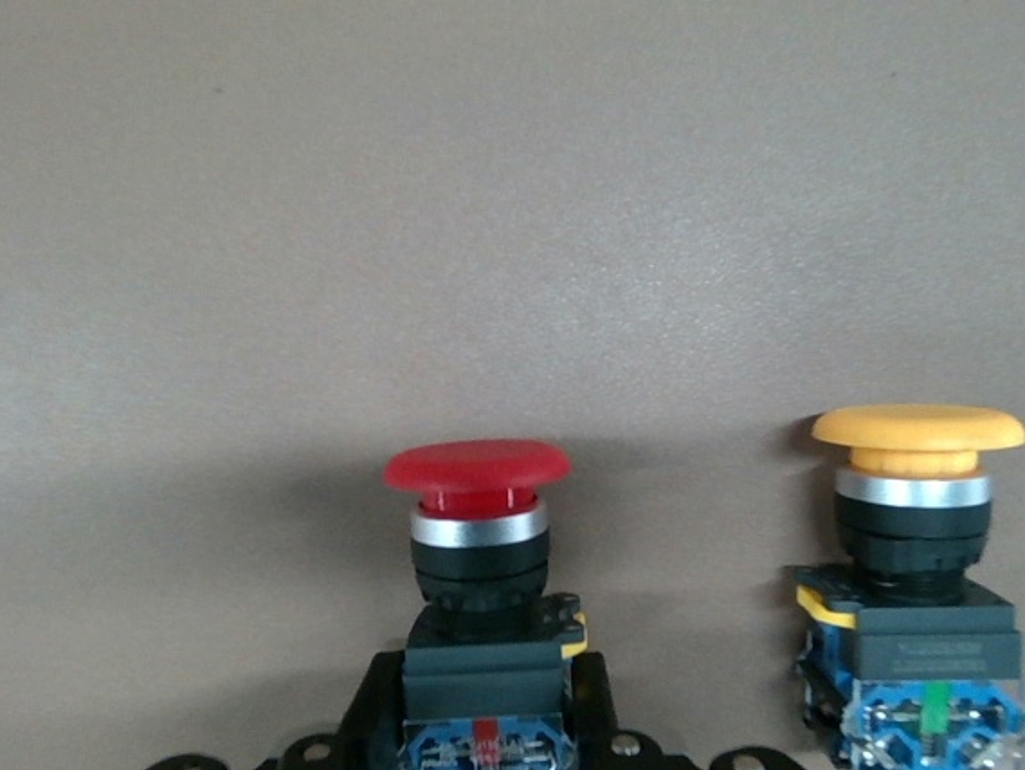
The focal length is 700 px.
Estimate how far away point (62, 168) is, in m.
0.162
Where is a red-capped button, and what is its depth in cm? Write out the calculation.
Position in the image: (483, 478)
Edges: (384, 479), (553, 479)
Apparent size = 553 - 384 = 169 px
Physical size ≈ 3.4 cm
Depth = focal length · physical size / apparent size = 700 · 3.4 / 169 = 14.1 cm
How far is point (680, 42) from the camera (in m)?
0.158
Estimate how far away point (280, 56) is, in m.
0.159
